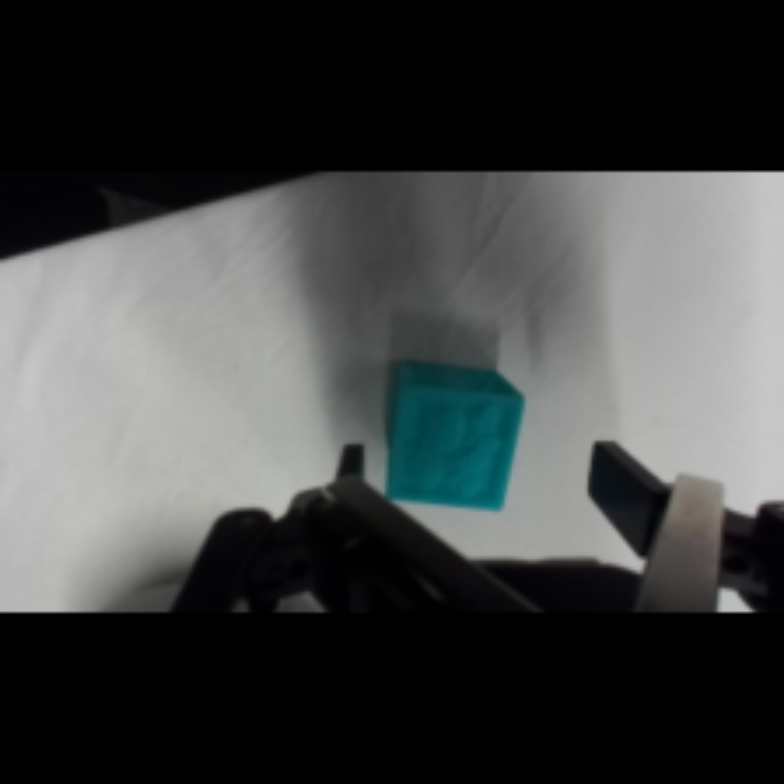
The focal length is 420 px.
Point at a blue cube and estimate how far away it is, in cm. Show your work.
Position in the image: (456, 432)
Opposite edges: (392, 430), (517, 444)
Size in pixels = √((517 − 392)² + (444 − 430)²) = 126 px
Physical size ≈ 5.5 cm
Distance = focal length × physical size ÷ size in pixels = 420 × 5.5 ÷ 126 = 18.3 cm
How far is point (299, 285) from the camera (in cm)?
21.7
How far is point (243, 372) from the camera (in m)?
0.228
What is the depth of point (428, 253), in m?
0.213
